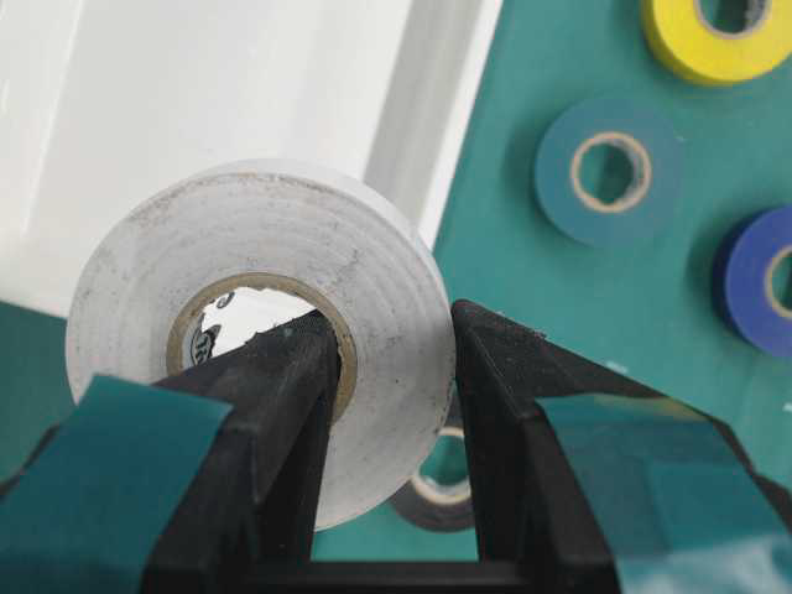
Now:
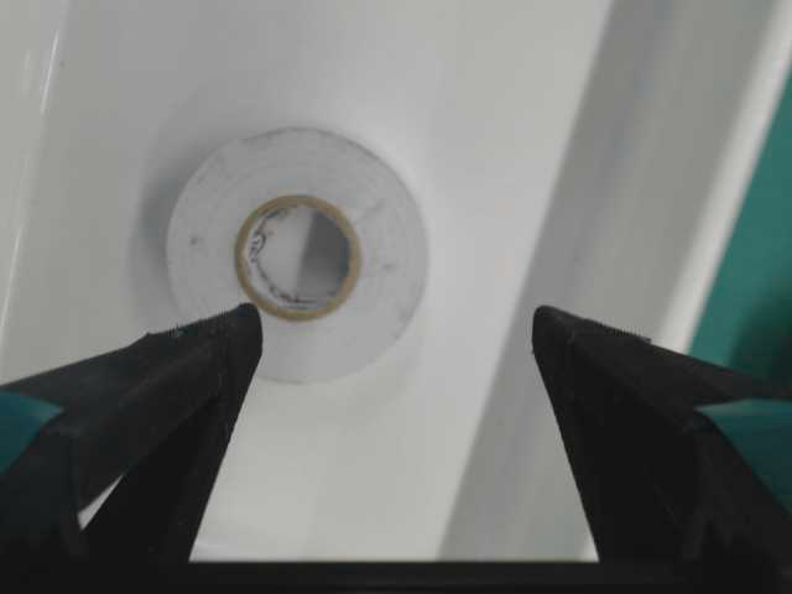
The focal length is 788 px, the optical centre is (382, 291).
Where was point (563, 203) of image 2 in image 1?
[405, 57]
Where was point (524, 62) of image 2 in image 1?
out of view
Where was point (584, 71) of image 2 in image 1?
out of view
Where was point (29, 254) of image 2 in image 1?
[69, 84]
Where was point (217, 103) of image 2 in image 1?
out of view
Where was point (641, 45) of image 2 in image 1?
out of view
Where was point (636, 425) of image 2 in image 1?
on the gripper
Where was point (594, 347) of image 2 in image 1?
on the gripper
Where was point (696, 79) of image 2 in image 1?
out of view
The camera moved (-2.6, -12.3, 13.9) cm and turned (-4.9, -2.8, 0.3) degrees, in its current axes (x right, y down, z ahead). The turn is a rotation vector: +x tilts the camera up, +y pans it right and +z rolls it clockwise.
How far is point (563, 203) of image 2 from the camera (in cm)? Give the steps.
Same point in image 1: (405, 57)
Lens distortion: small
Without the rotation = (405, 57) rotated by (4.9, 2.8, -0.3) degrees = (443, -19)
Parallax in y = -19 - 203 = -222 px
Pixels from centre = -19 - 291 = -310 px
Depth = (focal length * move down - pixels from centre * move ahead) / parallax = (788 * (-12.3) - (-310) * 13.9) / (-222) = (-9692.4 - (-4309)) / (-222) = -5383.4 / (-222) = 24.2 cm
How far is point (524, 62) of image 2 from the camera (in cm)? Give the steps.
Same point in image 1: out of view, so can't triangulate
Estimated depth ~ 23.4 cm
